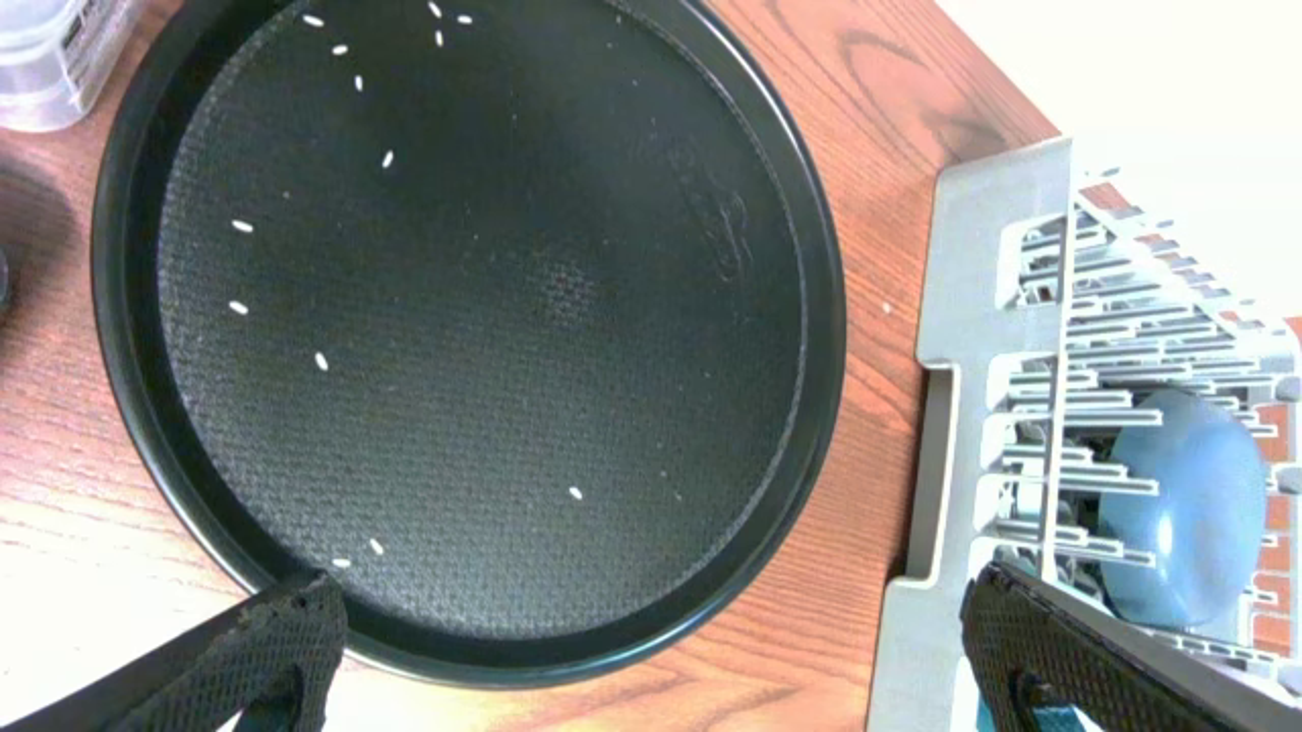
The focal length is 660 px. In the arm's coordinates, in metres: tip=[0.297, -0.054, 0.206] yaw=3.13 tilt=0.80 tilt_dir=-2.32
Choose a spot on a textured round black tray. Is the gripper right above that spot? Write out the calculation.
Textured round black tray: pixel (472, 301)
Where the gripper would land: (358, 491)
Error right in the image ≈ 0.043 m
Error up in the image ≈ 0.084 m
Image right, in the arm's axes = (cos(yaw), sin(yaw)) = (cos(3.13), sin(3.13)) = (-1.000, 0.012)
Image up, in the arm's axes = (-sin(yaw), cos(yaw)) = (-0.012, -1.000)
Move = error right × image right + error up × image up = 0.043 × (-1.000, 0.012) + 0.084 × (-0.012, -1.000) = (-0.044, -0.083) m
Target = tip + move = (0.297, -0.054) + (-0.044, -0.083) = (0.253, -0.137) m
Length of the move = √((-0.044)² + (-0.083)²) = 0.094 m
Lined up (within 0.02 m)? 0.094 ≥ 0.02, so no
